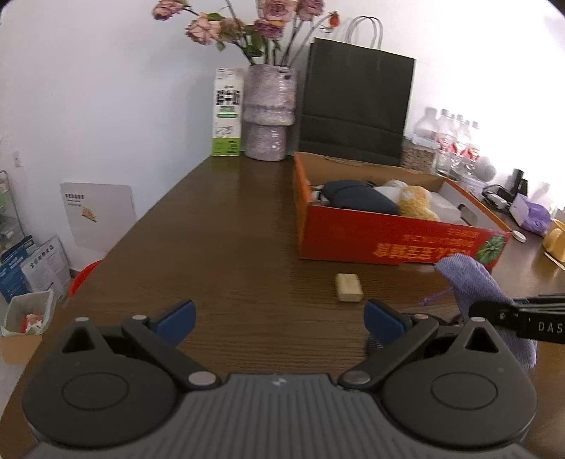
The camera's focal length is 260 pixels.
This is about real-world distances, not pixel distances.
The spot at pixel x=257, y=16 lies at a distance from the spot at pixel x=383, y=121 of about 45 centimetres.
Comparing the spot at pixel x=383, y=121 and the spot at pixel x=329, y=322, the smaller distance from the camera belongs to the spot at pixel x=329, y=322.
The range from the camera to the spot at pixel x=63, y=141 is 75 centimetres.
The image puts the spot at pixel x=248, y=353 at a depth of 20 centimetres.
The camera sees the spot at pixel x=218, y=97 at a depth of 58 centimetres.
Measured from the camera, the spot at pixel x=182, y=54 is 61 centimetres away.
